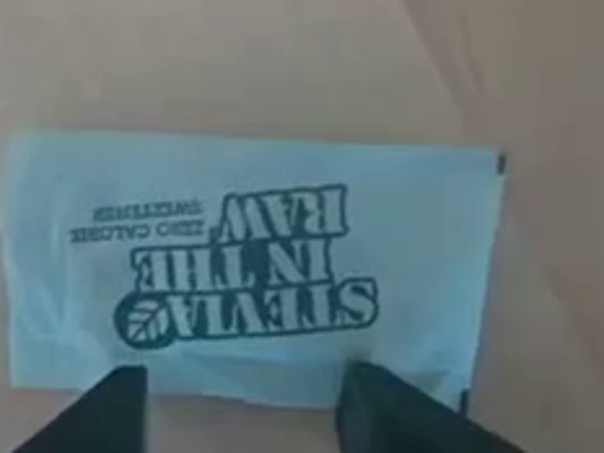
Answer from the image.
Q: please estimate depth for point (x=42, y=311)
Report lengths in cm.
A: 9.9 cm
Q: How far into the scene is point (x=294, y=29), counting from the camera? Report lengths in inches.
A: 4.0 in
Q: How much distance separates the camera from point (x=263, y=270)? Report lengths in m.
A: 0.100 m
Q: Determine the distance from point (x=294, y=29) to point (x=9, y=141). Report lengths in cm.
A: 3.7 cm
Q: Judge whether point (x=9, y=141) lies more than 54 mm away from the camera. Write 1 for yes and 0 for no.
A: 1
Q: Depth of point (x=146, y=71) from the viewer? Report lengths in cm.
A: 10.0 cm
